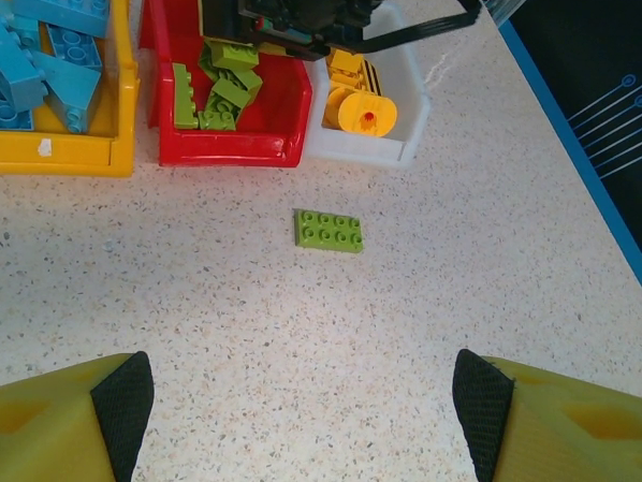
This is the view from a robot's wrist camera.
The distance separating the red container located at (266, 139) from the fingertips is 0.28m.
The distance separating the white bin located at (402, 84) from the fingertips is 0.39m.
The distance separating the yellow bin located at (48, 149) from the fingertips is 0.26m.
